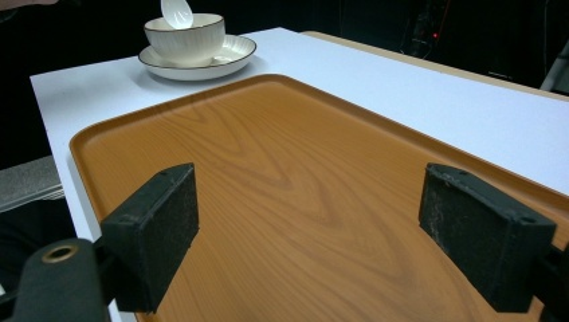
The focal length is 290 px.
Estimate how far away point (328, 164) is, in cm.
25.8
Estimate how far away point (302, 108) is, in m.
0.349
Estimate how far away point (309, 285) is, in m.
0.166
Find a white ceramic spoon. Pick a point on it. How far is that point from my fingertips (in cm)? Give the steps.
Where the fingertips would meet: pixel (307, 177), depth ≈ 11.2 cm
White ceramic spoon: pixel (176, 14), depth ≈ 45.8 cm
Ahead = object depth − fingertip depth = 45.8 − 11.2 = 34.6 cm
Right of the fingertips ≈ -17.9 cm
Down from the fingertips ≈ -23.8 cm
Distance = √(ahead² + right² + down²) = √(34.6² + (-17.9)² + (-23.8)²) = 45.7 cm
